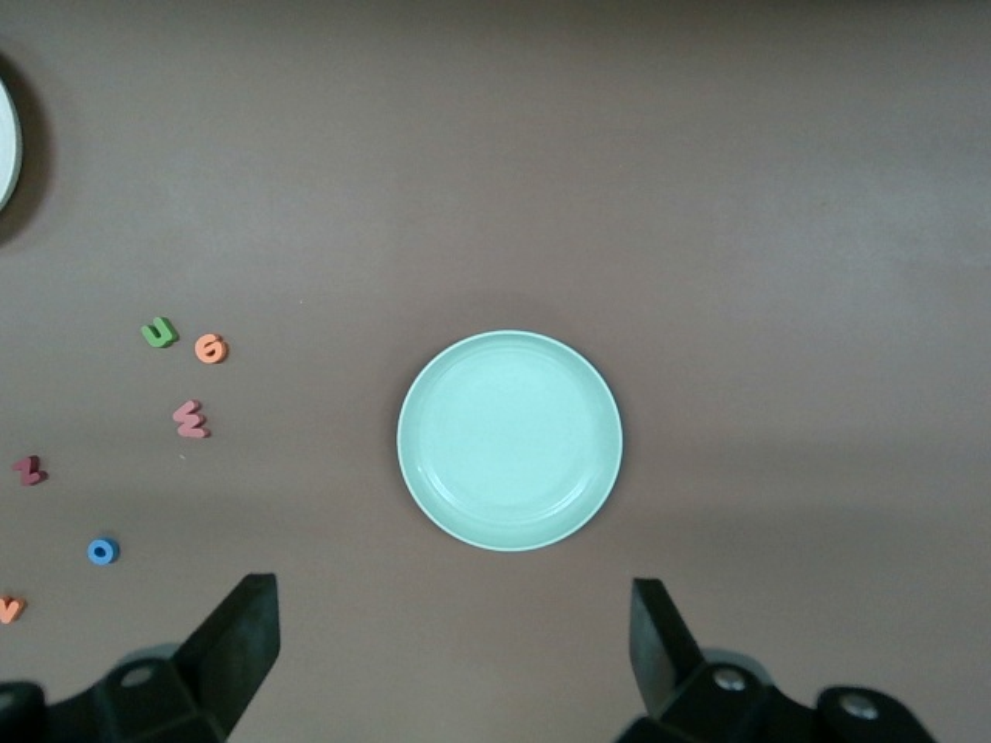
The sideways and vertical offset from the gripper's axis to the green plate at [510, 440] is 2 cm to the right and 4 cm down.
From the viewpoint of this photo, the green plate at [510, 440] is 55 cm away.
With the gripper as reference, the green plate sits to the right.
